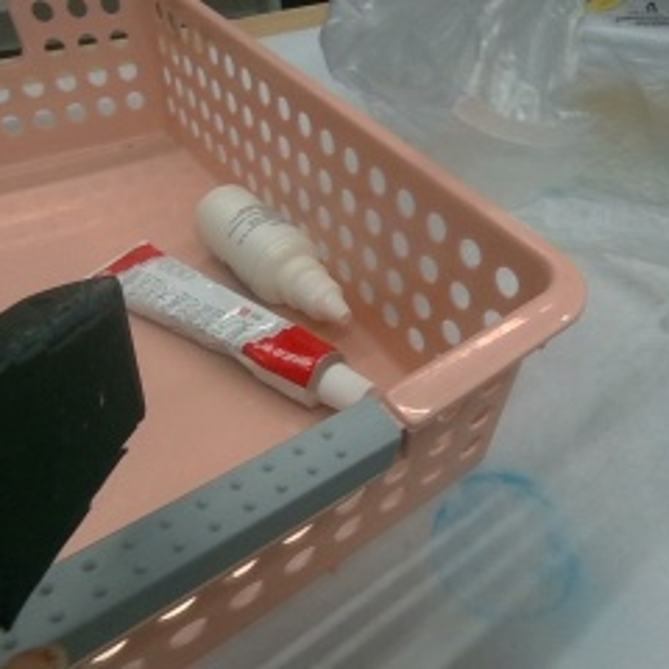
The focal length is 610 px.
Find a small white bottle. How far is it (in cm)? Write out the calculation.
Position in the image: (249, 235)
Edges: (249, 286), (301, 232)
Size in pixels = √((301 - 249)² + (286 - 232)²) = 75 px
True size ≈ 2.9 cm
Depth = focal length · true size / size in pixels = 610 · 2.9 / 75 = 23.6 cm
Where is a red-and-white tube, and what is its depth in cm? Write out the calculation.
Position in the image: (174, 296)
Edges: (222, 351), (249, 302)
Size in pixels = √((249 - 222)² + (351 - 302)²) = 56 px
True size ≈ 2.1 cm
Depth = focal length · true size / size in pixels = 610 · 2.1 / 56 = 22.9 cm
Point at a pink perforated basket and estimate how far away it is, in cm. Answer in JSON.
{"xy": [1, 168], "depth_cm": 29.4}
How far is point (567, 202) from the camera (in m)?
0.323
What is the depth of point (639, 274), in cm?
28.4
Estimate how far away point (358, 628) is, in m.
0.166
